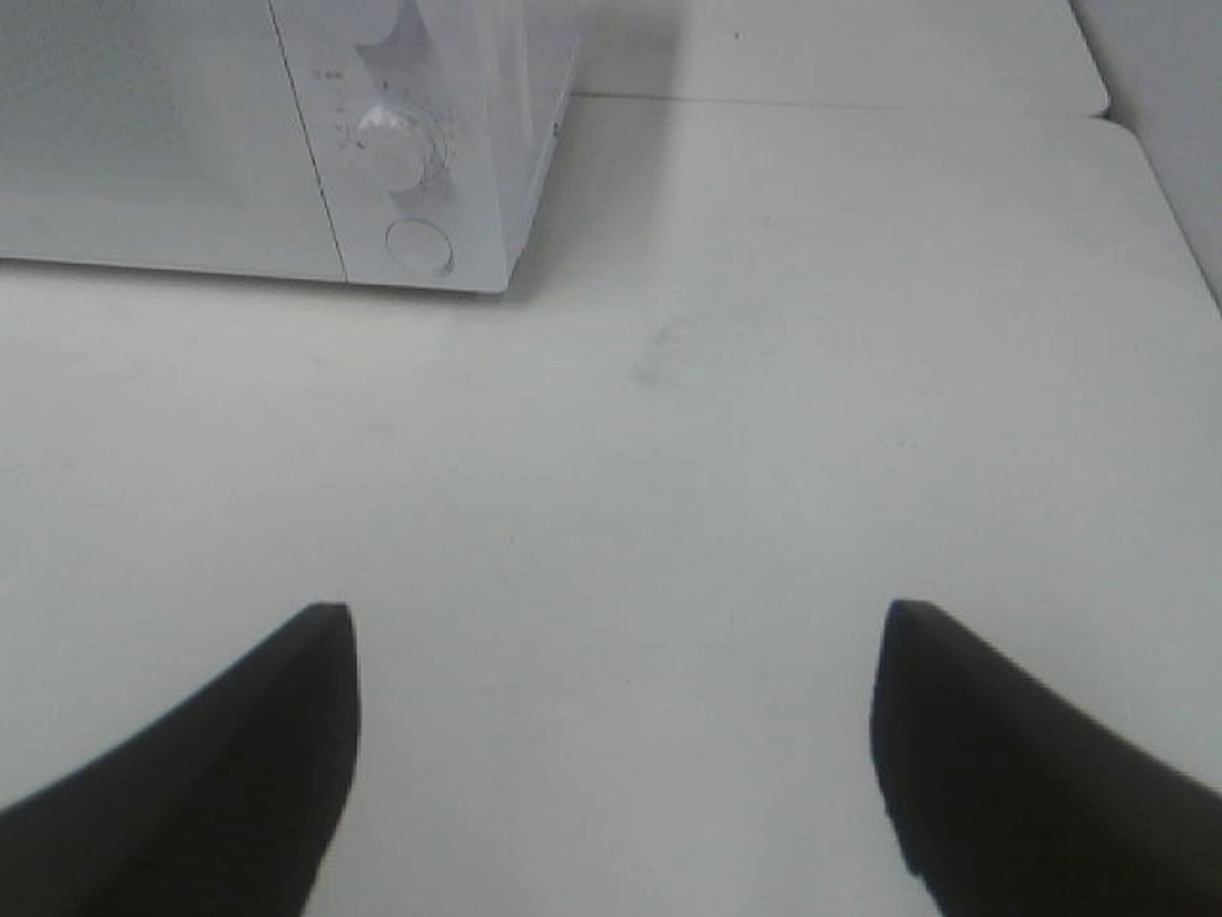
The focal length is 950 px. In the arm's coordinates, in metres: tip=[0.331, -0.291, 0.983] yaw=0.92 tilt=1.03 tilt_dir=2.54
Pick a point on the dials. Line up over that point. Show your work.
Dials: at (392, 144)
Going straight down, the gripper lands: below the picture
Gap right in the picture: about -0.108 m
Gap up in the picture: about 0.332 m
Picture right, in the arm's axes = (cos(yaw), sin(yaw)) = (cos(0.92), sin(0.92)) = (0.606, 0.796)
Picture up, in the arm's axes = (-sin(yaw), cos(yaw)) = (-0.796, 0.606)
Move = gap right * picture right + gap up * picture up = -0.108 * (0.606, 0.796) + 0.332 * (-0.796, 0.606) = (-0.330, 0.115) m
Target = tip + move = (0.331, -0.291) + (-0.330, 0.115) = (0.001, -0.176) m
Distance to move = sqrt((-0.330)^2 + 0.115^2) = 0.349 m
Lined up before moving (within 0.02 m)? 0.349 >= 0.02, so no
